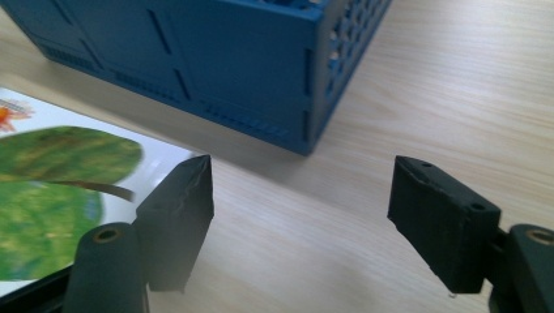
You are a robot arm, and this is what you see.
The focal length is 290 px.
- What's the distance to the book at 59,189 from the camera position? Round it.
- 16 cm
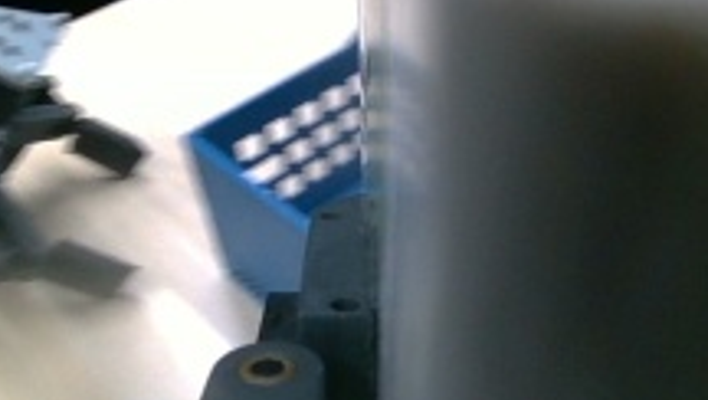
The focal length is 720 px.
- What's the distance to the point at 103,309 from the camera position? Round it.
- 35 cm
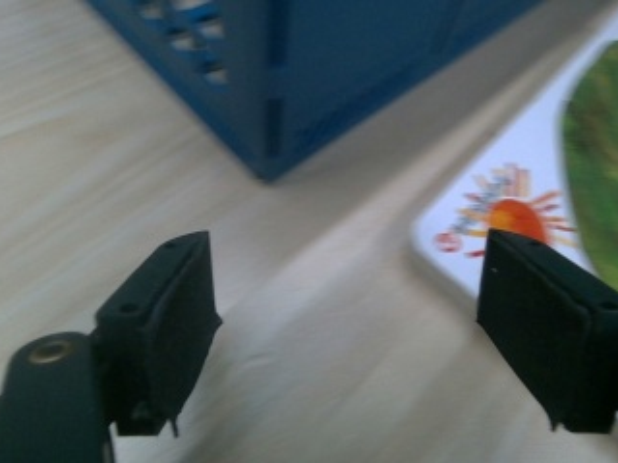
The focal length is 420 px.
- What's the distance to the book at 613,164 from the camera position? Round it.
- 15 cm
